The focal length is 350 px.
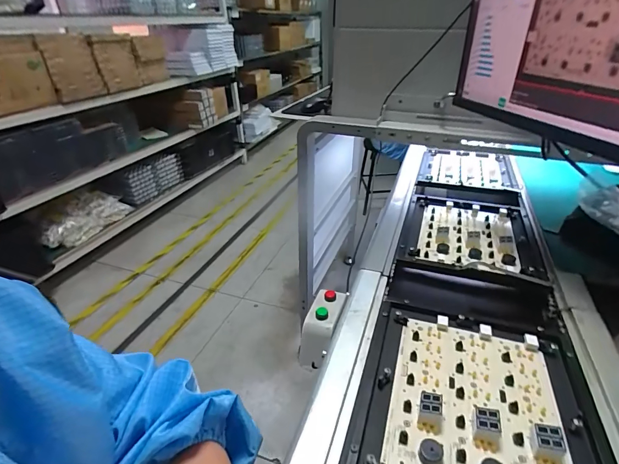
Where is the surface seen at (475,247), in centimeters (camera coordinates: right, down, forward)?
(29.4, 2.7, 62.0)

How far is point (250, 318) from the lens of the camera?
5.068ft

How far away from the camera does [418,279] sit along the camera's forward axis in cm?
73.7

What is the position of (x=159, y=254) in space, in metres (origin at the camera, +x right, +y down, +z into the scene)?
(-0.872, 0.132, 2.026)

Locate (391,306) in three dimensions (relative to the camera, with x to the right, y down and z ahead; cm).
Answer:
(11.9, 10.8, 50.7)

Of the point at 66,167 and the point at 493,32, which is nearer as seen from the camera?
the point at 493,32

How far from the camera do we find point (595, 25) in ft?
1.375

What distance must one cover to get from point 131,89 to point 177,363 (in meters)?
1.957

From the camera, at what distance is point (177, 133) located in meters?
2.389

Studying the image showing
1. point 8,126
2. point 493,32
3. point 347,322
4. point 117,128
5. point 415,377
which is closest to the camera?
point 415,377

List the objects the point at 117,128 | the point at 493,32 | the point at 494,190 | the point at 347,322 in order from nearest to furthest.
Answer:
the point at 347,322, the point at 493,32, the point at 494,190, the point at 117,128

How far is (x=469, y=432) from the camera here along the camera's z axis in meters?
0.349

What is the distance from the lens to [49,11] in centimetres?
191.1

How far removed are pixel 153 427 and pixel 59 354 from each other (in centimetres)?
10.0

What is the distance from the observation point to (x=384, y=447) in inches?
13.22

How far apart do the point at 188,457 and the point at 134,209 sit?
212.9cm

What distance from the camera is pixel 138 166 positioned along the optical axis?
7.100 ft

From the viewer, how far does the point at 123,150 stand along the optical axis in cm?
197.1

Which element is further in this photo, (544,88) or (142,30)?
(142,30)

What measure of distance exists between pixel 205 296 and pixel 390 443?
4.746ft

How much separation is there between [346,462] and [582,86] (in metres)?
0.514

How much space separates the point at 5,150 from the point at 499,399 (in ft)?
5.900

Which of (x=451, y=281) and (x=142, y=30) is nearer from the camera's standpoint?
(x=451, y=281)
